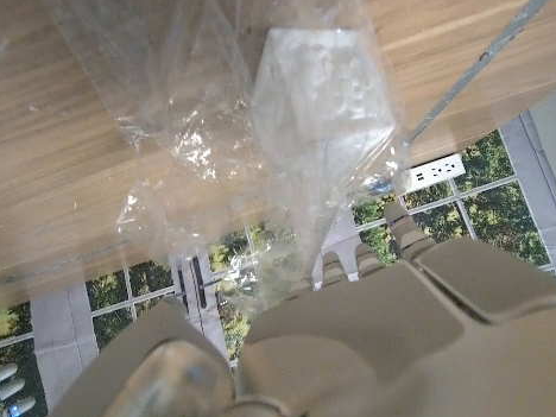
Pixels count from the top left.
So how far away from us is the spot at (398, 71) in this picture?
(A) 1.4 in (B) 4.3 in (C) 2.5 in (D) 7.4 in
D
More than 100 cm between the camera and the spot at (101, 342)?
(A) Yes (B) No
B
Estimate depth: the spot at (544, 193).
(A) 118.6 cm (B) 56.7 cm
B
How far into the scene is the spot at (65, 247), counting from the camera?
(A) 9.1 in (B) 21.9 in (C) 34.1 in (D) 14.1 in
D
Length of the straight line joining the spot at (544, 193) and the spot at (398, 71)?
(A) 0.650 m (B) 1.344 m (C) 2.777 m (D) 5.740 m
A
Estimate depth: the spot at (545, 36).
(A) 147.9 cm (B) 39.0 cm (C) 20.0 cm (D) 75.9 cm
C
